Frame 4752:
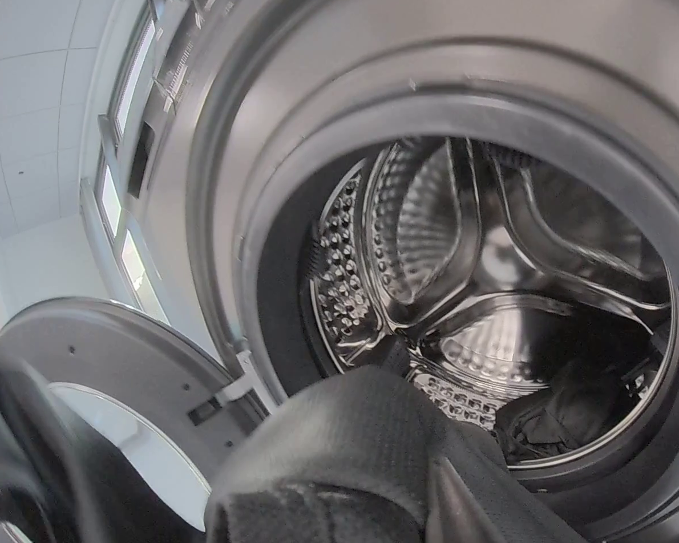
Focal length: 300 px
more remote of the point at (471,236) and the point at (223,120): The point at (471,236).
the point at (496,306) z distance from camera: 39.1 cm.
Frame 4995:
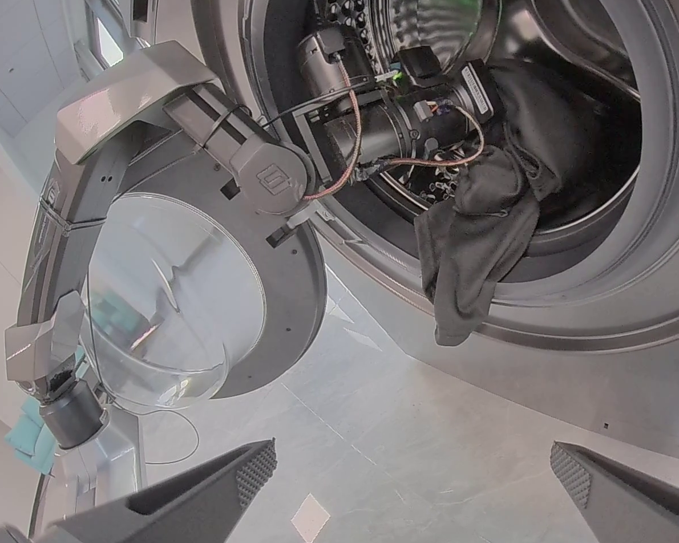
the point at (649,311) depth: 12.8 cm.
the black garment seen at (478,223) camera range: 25.4 cm.
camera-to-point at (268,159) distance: 21.8 cm.
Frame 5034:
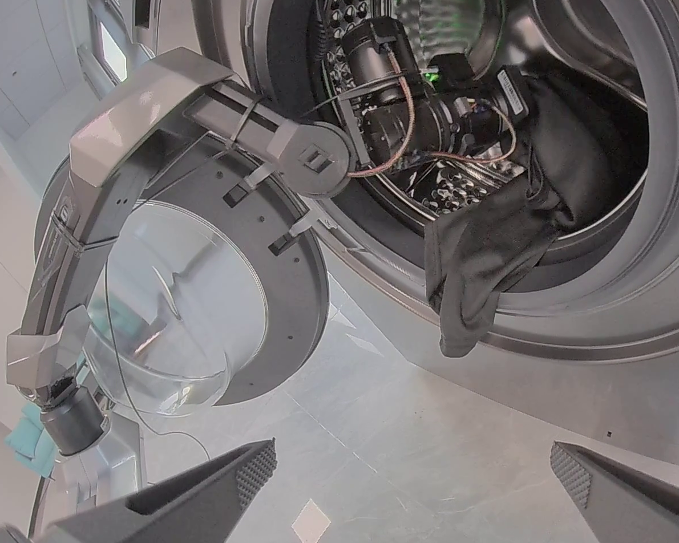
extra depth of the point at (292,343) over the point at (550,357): 21.1 cm.
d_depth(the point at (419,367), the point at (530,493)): 31.2 cm.
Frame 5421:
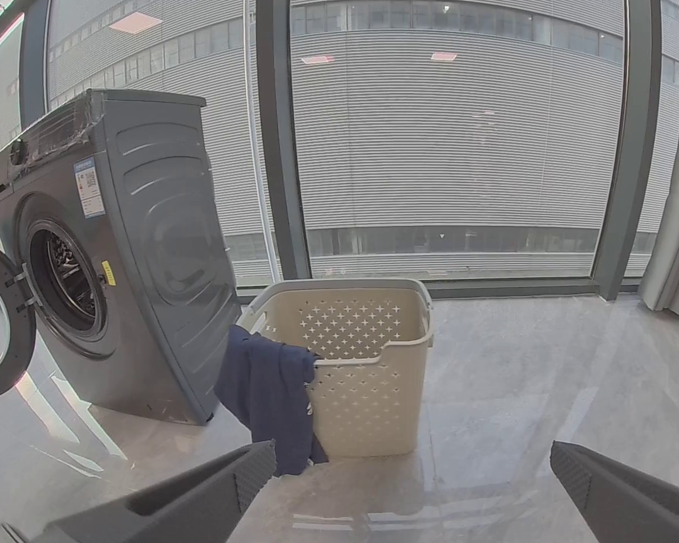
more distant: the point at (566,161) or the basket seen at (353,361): The point at (566,161).
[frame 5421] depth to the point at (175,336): 69.0 cm.
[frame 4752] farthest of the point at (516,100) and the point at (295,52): The point at (295,52).
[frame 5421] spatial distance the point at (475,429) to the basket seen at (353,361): 42.5 cm.
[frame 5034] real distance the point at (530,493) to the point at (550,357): 27.5 cm.
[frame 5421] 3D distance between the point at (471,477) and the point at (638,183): 131.9 cm.
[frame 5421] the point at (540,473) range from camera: 47.3 cm.
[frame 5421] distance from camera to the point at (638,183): 82.5 cm.
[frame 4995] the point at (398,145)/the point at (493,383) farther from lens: The point at (493,383).
